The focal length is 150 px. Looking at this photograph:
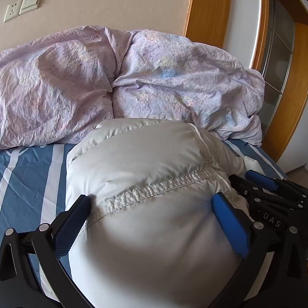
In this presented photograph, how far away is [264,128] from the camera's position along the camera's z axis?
1.198 metres

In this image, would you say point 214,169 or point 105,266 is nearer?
point 105,266

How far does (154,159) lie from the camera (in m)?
0.113

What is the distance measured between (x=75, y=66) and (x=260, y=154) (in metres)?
0.665

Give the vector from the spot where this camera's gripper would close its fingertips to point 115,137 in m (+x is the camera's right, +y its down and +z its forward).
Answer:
(-0.034, -0.051, 0.003)

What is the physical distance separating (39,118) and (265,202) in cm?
39.5

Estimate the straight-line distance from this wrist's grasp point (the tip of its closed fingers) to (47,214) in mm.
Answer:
180

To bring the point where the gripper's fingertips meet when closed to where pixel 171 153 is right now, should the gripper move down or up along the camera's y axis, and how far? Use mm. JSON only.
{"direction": "up", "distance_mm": 35}

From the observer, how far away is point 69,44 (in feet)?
0.761

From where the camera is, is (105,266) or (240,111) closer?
(105,266)

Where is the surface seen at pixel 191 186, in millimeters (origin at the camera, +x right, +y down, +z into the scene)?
(29, 25, 108)

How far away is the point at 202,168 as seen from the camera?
0.393 feet

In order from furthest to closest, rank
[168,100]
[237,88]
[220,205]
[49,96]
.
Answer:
[237,88] → [168,100] → [49,96] → [220,205]

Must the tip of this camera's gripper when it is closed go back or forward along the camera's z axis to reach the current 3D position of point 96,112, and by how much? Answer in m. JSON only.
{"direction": "forward", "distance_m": 0.158}

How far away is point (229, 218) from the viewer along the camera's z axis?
8.1cm

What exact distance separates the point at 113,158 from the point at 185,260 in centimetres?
9.5

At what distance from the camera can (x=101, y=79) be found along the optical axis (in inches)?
11.81

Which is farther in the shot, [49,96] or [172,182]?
[49,96]

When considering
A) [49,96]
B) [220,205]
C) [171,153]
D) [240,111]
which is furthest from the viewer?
[240,111]

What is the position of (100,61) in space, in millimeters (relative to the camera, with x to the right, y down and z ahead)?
(-124, -214, 271)

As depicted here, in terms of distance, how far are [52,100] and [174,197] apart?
11.77 inches

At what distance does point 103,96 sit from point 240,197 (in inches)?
13.13

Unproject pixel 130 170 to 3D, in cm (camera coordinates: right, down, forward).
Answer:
(-1.7, 1.2, 10.8)

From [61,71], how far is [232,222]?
389 mm

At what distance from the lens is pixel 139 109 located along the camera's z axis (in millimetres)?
326

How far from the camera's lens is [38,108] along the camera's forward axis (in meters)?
0.227

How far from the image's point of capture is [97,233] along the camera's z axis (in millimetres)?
91
